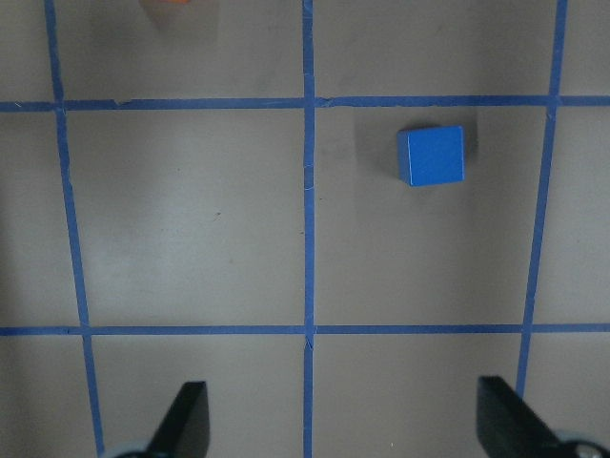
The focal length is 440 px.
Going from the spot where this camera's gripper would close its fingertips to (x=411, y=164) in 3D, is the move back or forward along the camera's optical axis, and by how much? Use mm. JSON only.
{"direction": "forward", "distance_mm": 230}

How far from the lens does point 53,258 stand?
1.525 feet

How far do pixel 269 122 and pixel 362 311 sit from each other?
0.723 feet

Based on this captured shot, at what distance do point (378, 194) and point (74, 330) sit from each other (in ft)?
1.178

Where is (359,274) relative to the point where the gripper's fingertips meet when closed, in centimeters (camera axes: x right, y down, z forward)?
(4.4, -1.2, 30.7)

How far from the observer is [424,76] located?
42.2 centimetres

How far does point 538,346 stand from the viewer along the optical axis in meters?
0.486

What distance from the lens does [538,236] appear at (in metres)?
0.457

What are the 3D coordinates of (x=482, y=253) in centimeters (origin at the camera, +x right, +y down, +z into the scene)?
(18.4, 2.4, 46.2)

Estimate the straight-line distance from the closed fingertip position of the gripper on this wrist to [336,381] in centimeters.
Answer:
35.6

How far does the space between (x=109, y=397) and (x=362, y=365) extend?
29.0 cm

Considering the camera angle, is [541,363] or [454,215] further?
[541,363]

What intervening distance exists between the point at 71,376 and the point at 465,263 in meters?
0.452

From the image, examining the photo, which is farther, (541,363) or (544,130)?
(541,363)

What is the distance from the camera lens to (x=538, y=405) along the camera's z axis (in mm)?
504

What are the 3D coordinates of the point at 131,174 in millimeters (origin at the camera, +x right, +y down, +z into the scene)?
(-176, -57, 445)

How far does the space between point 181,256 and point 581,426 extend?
0.495m

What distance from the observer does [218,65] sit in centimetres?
42.1

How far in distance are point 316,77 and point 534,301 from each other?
32.7 centimetres

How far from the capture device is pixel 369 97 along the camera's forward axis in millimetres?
427

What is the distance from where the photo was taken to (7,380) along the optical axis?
0.497 m

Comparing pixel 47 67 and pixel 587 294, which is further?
pixel 587 294

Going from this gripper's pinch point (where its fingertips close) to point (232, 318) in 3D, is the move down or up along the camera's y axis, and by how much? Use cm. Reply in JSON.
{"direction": "down", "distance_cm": 3.7}

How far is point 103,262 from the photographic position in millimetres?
466

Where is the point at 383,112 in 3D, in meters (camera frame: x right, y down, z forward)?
(0.075, -0.115, 0.430)
